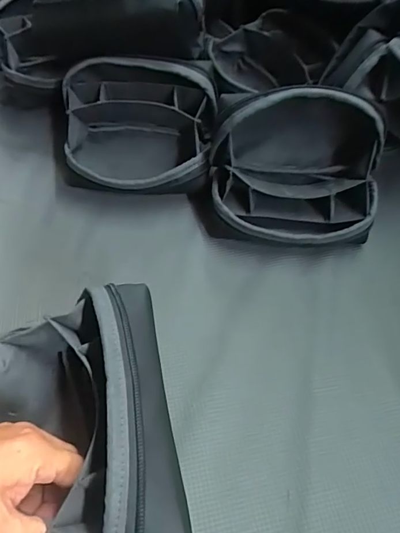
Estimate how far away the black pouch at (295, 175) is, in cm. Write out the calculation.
Edges: (207, 155), (381, 155)
Real span: about 16.7 cm
Span in the image = 381 - 207 = 174 px
Focal length: about 420 px
Distance = focal length * real span / span in the image = 420 * 16.7 / 174 = 40.3 cm
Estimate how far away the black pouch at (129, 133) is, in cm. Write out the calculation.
Edges: (65, 110), (217, 110)
Real span: about 16.2 cm
Span in the image = 217 - 65 = 152 px
Distance = focal length * real span / span in the image = 420 * 16.2 / 152 = 44.8 cm
